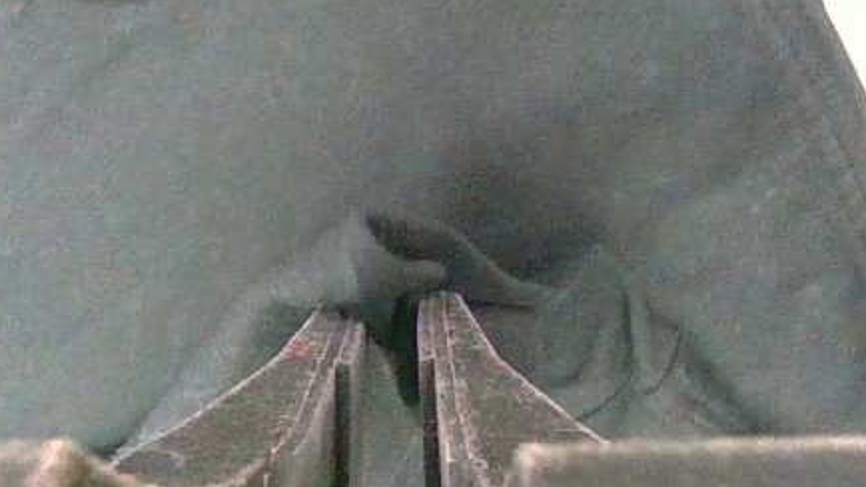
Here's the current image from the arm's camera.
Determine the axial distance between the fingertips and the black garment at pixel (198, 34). approx. 82 mm
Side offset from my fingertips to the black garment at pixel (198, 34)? left: 52 mm
